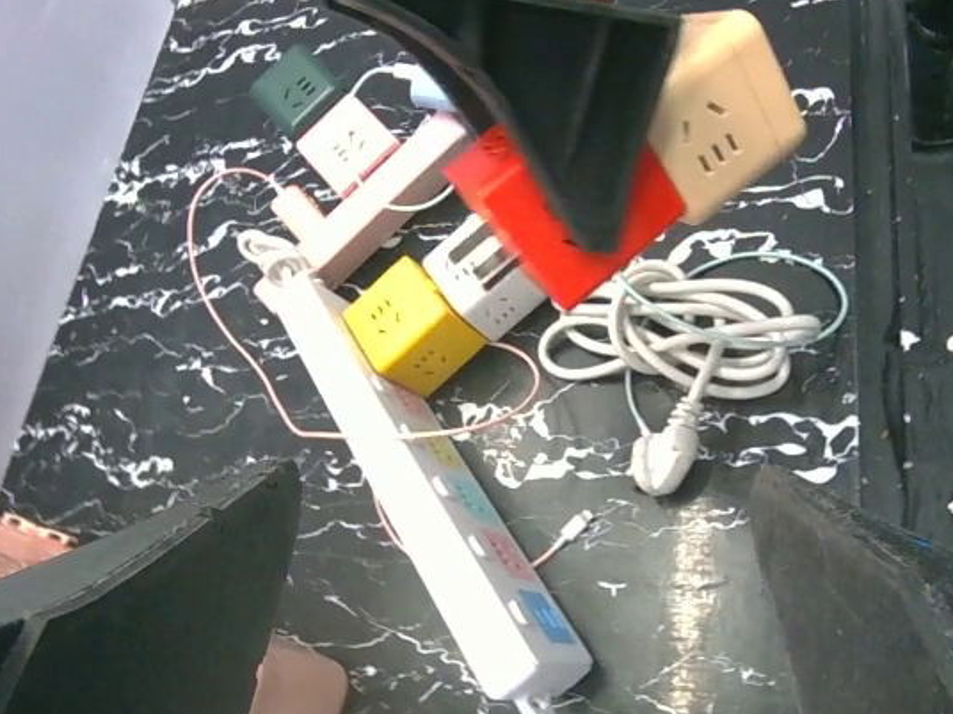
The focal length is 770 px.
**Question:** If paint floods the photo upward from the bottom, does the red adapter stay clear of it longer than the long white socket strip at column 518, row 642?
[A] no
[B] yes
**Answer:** B

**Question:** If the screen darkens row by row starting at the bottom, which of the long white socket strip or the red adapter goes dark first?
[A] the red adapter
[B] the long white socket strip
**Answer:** B

